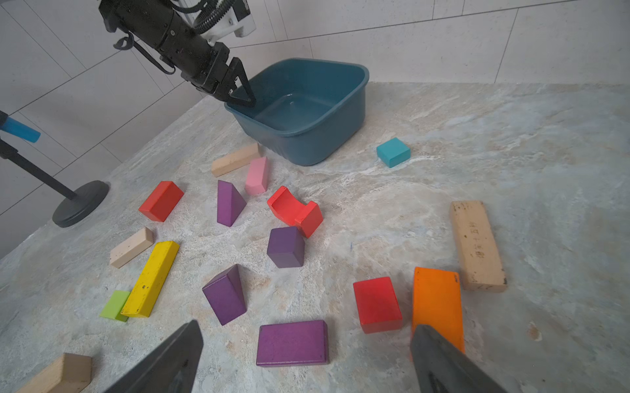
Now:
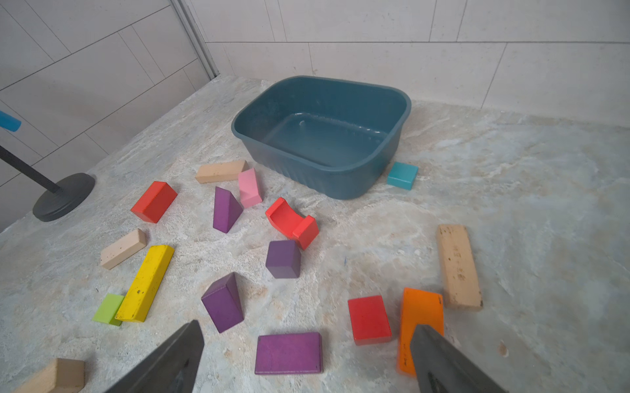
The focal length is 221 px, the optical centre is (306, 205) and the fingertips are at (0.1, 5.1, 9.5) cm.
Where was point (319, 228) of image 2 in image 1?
[323, 215]
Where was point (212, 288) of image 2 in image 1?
[214, 279]
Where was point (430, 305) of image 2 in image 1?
[444, 285]
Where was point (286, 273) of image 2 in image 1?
[289, 262]
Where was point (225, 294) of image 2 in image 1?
[226, 285]
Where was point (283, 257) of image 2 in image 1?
[284, 244]
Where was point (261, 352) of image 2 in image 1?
[262, 343]
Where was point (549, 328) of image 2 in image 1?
[589, 307]
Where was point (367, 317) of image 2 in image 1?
[375, 302]
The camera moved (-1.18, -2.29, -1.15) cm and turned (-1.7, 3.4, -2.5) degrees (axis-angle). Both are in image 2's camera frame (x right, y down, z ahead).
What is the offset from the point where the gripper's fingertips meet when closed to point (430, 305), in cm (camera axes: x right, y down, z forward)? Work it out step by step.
Match in image 1: (444, 285)
Lens distortion: small
Corrected for the turn = (444, 285) rotated by (1.7, -3.4, 2.5) degrees = (422, 281)
Shift in y = 281 − 305 = -24 px
Pixels from centre = 281 − 205 = 76 px
Depth = (focal length × move down − pixels from centre × move ahead) / shift = (221 × (-2.29) − 76 × (-1.15)) / (-24) = (-506.09 − (-87.4)) / (-24) = -418.69 / (-24) = 17.4 cm
Right of the camera ≈ 9.7 cm
Down from the camera ≈ 7.4 cm
Offset = (right, down, depth) − fingertips = (9.7, 7.4, 17.4) − (0.1, 5.1, 9.5) = (9.6, 2.3, 7.9) cm
Would the fingertips close on that exact spot? no
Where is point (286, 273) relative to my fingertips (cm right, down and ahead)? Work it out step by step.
Match in image 1: (289, 262)
Lens distortion: small
Corrected for the turn = (289, 262) rotated by (1.7, -3.4, 2.5) degrees = (274, 254)
Shift in y = 254 − 273 = -19 px
Pixels from centre = 254 − 205 = 49 px
Depth = (focal length × move down − pixels from centre × move ahead) / shift = (221 × (-2.29) − 49 × (-1.15)) / (-19) = (-506.09 − (-56.35)) / (-19) = -449.74 / (-19) = 23.7 cm
Right of the camera ≈ -2.2 cm
Down from the camera ≈ 6.9 cm
Offset = (right, down, depth) − fingertips = (-2.2, 6.9, 23.7) − (0.1, 5.1, 9.5) = (-2.3, 1.8, 14.2) cm
Would the fingertips close on that exact spot? no
